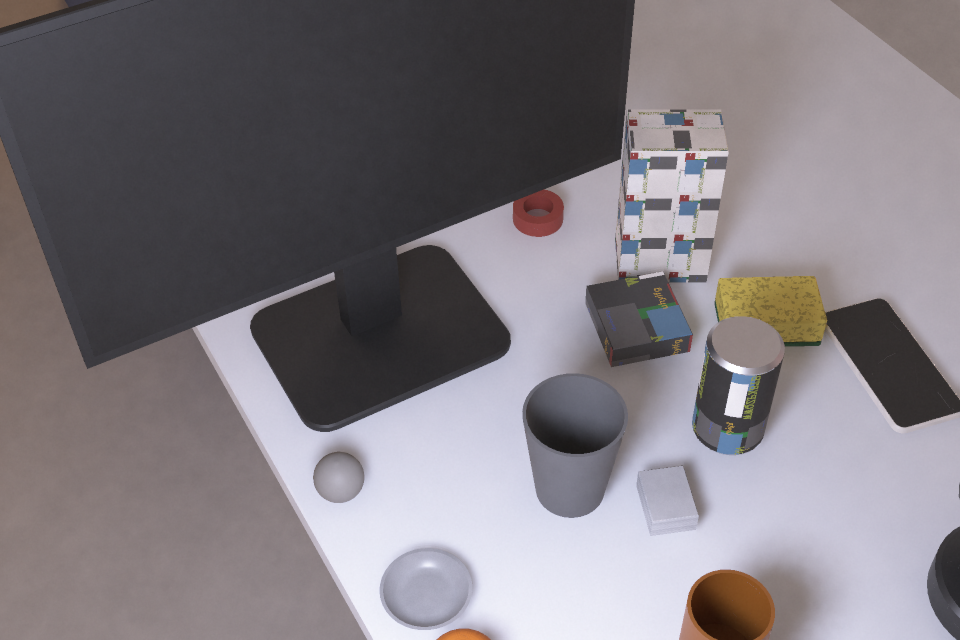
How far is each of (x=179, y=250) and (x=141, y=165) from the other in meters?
0.10

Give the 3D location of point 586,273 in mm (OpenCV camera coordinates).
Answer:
(109, -48, 1327)

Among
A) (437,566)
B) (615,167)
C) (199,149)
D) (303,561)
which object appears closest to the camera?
(199,149)

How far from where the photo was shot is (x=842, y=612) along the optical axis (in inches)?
41.93

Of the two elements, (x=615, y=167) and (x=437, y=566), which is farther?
(x=615, y=167)

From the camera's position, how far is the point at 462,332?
49.69 inches

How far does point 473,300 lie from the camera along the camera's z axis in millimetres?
1290

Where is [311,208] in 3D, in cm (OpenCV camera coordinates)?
(-14.4, -9.5, 110.6)

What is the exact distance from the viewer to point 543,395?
1.10 m

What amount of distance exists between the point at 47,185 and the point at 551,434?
467 mm

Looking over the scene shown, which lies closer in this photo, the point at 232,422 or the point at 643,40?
the point at 643,40

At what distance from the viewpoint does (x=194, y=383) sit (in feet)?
6.65

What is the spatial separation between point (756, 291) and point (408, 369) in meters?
0.34

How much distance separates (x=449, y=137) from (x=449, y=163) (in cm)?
3.0

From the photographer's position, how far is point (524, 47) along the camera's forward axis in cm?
110.5

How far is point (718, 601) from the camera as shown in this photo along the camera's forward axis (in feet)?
3.38

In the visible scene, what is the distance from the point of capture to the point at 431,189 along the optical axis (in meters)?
1.16
